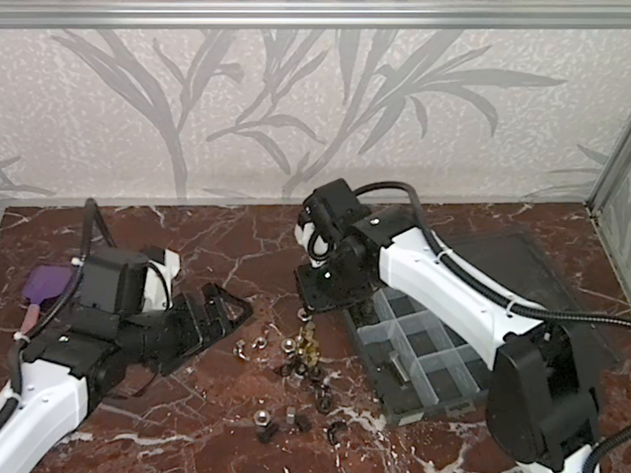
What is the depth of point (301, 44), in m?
1.036
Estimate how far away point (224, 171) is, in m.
1.230
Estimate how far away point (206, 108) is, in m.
1.127
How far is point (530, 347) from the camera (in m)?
0.565
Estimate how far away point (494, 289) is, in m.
0.626
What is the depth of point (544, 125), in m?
1.165
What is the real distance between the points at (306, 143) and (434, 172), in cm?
25.9
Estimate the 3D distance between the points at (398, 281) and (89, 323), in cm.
32.8
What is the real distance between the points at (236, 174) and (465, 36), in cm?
46.3
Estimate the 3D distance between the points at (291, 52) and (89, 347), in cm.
63.6
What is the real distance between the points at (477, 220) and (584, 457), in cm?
67.7
